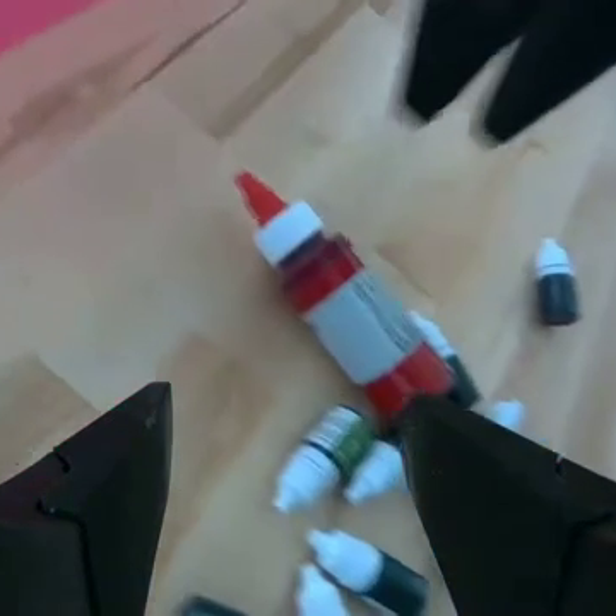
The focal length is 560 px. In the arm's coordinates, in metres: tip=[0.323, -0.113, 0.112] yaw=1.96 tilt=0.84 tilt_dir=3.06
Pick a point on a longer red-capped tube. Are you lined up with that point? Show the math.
Longer red-capped tube: at (349, 308)
Where the gripper would land if lowered straight down: (140, 465)
Gap right in the picture ≈ 0.068 m
Gap up in the picture ≈ 0.058 m
Picture right, in the arm's axes = (cos(yaw), sin(yaw)) = (cos(1.96), sin(1.96)) = (-0.379, 0.925)
Picture up, in the arm's axes = (-sin(yaw), cos(yaw)) = (-0.925, -0.379)
Move = gap right × picture right + gap up × picture up = 0.068 × (-0.379, 0.925) + 0.058 × (-0.925, -0.379) = (-0.079, 0.041) m
Target = tip + move = (0.323, -0.113) + (-0.079, 0.041) = (0.244, -0.072) m
Distance to move = √((-0.079)² + 0.041²) = 0.089 m
Lined up (within 0.02 m)? 0.089 ≥ 0.02, so no
